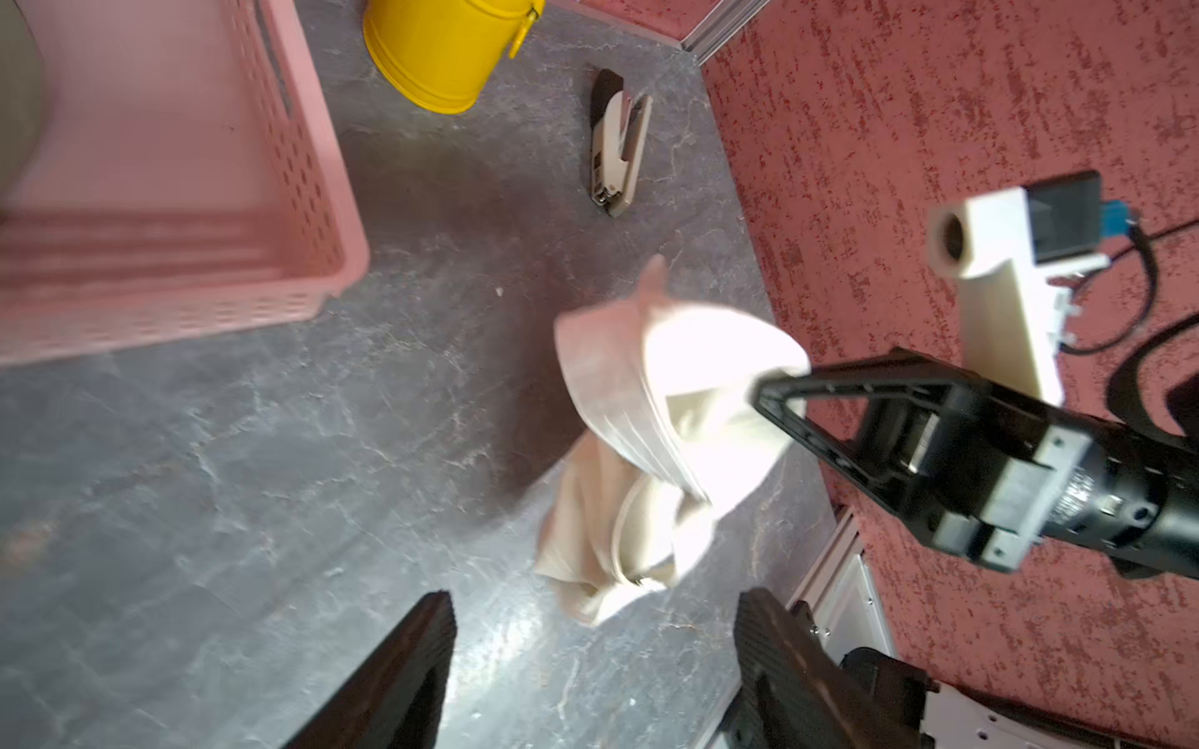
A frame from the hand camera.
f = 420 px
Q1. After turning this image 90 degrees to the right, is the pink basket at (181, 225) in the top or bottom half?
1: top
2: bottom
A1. 1

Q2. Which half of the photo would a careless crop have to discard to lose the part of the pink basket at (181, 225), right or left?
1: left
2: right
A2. 1

